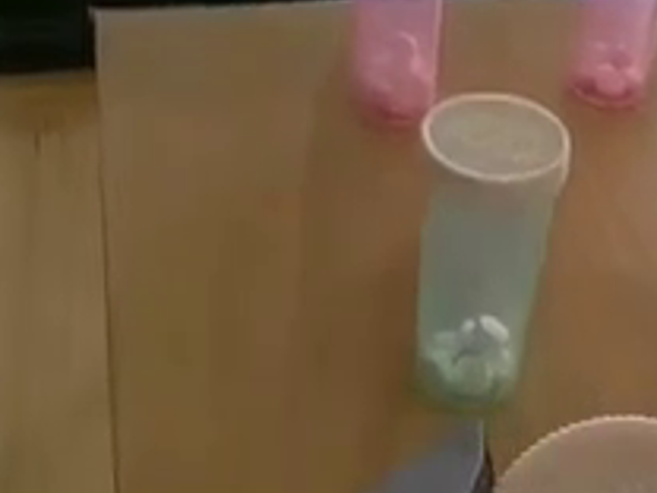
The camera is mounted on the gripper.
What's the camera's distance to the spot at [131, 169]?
around 10.7 inches
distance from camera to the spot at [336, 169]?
around 10.7 inches
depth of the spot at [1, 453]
around 15.3 inches
